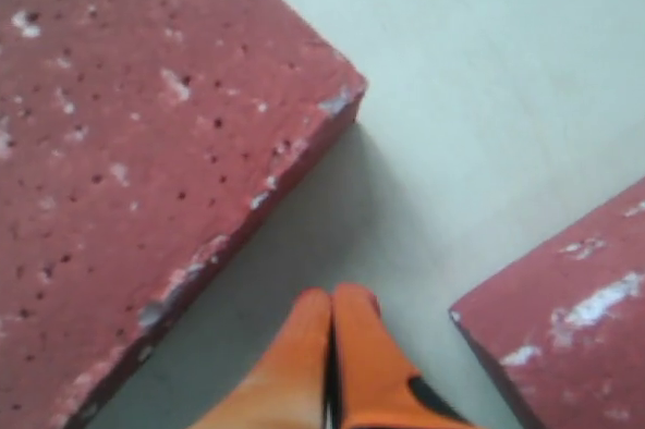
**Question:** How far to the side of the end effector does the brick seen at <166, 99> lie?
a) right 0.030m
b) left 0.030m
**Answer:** b

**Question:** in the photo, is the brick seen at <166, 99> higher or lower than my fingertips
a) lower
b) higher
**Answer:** b

